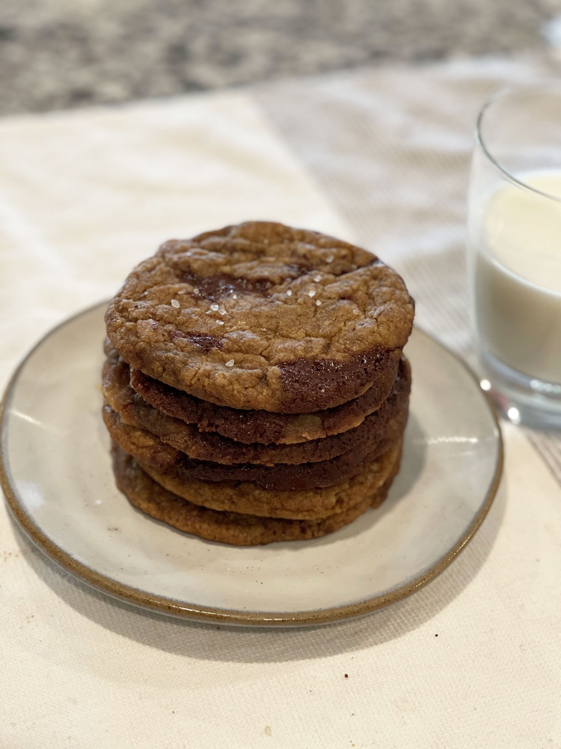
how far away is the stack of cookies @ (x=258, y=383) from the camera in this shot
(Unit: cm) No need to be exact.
35
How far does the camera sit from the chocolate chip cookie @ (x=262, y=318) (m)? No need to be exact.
0.37
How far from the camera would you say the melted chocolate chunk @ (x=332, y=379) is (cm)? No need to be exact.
35
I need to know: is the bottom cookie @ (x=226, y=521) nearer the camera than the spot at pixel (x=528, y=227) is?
Yes.
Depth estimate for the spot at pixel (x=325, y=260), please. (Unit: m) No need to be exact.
0.40
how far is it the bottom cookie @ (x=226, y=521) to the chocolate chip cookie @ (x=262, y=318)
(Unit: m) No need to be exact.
0.07
